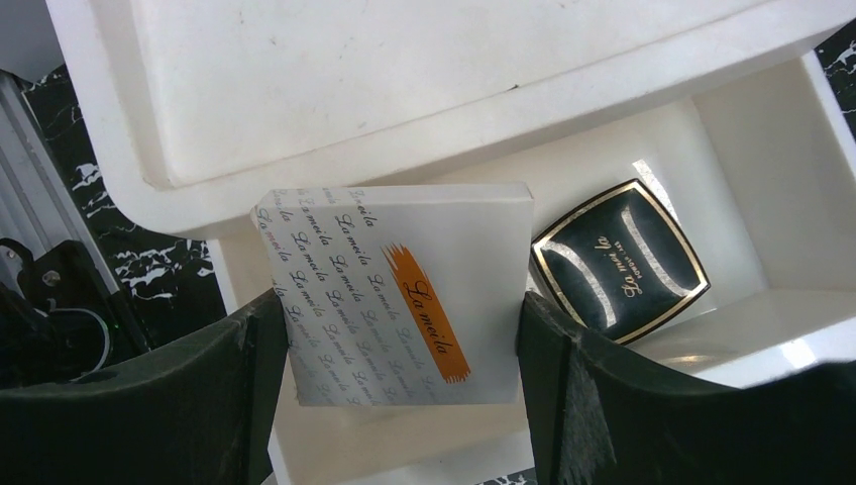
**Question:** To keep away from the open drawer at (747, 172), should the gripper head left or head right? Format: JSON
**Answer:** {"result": "left"}

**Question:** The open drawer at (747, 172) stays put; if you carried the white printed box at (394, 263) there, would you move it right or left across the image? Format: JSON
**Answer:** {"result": "right"}

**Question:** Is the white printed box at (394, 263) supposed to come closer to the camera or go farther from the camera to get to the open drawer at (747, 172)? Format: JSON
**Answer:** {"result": "farther"}

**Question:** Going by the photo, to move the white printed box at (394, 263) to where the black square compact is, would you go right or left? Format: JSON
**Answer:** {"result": "right"}

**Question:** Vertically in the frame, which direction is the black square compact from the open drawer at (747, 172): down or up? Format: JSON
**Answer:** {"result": "down"}

